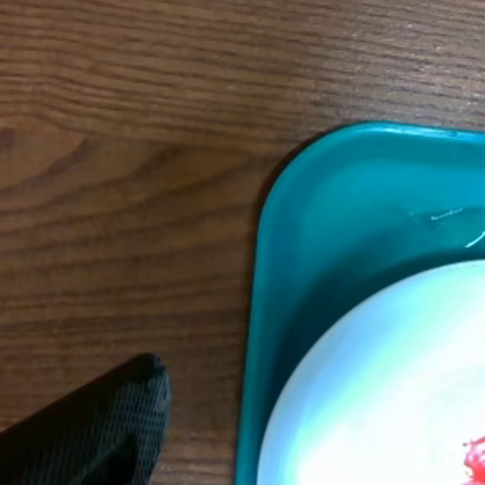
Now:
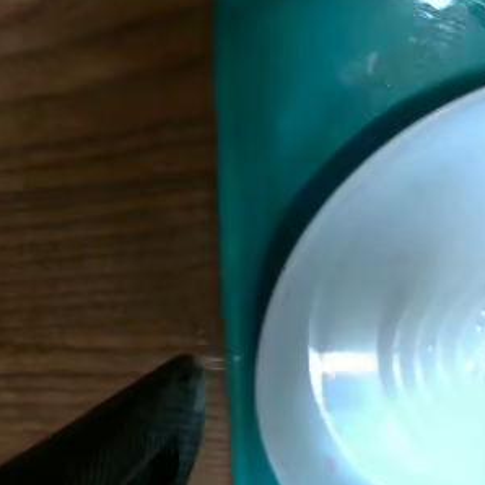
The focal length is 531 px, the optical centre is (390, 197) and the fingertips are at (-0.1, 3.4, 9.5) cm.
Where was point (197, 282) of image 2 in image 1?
[222, 389]
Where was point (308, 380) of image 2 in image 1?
[295, 465]
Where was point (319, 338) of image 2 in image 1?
[306, 433]
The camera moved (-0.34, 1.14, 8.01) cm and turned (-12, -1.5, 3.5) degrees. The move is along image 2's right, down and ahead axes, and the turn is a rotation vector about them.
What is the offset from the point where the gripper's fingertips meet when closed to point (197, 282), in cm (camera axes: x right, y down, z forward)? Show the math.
In image 1: (222, 389)
Lens distortion: small
Without the rotation = (222, 389) rotated by (12, 1.5, -3.5) degrees = (254, 278)
Disparity in x = 254 - 197 = 57 px
Pixels from centre = 254 - 390 = -136 px
Depth = (focal length * move right - pixels from centre * move ahead) / disparity = (531 * (-0.34) - (-136) * 8.01) / 57 = (-180.54 - (-1089.36)) / 57 = 908.82 / 57 = 15.9 cm
Right of the camera = (x - centre x) * depth / focal length = (197 - 390) * 15.9 / 531 = -5.8 cm
Down from the camera = (y - centre y) * depth / focal length = (282 - 197) * 15.9 / 531 = 2.5 cm
From the fingertips = (right, down, depth) - fingertips = (-5.8, 2.5, 15.9) - (-0.1, 3.4, 9.5) = (-5.7, -0.9, 6.4) cm
Between the fingers? no
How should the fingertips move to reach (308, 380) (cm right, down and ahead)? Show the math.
In image 1: (295, 465)
Lens distortion: small, but there's too little parallax to triangulate reliably
Depth by eye ~ 16.4 cm
Right of the camera = (x - centre x) * depth / focal length = (308 - 390) * 16.4 / 531 = -2.5 cm
Down from the camera = (y - centre y) * depth / focal length = (380 - 197) * 16.4 / 531 = 5.7 cm
From the fingertips = (right, down, depth) - fingertips = (-2.5, 5.7, 16.4) - (-0.1, 3.4, 9.5) = (-2.4, 2.3, 6.9) cm
Between the fingers? no
